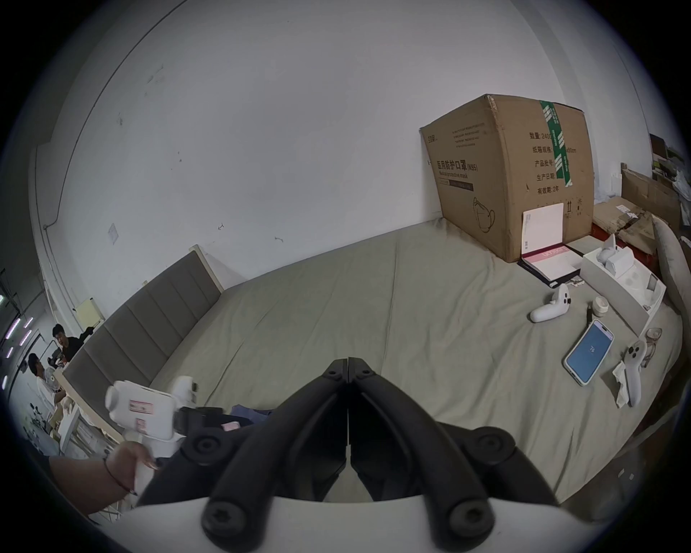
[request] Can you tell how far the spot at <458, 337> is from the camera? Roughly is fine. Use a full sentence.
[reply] From the lens, the spot at <458, 337> is about 0.38m away.
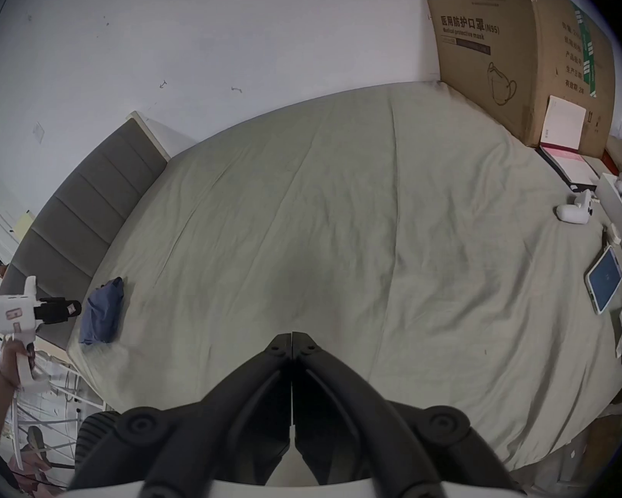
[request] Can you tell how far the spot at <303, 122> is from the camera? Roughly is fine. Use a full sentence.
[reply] From the lens, the spot at <303, 122> is about 0.65m away.
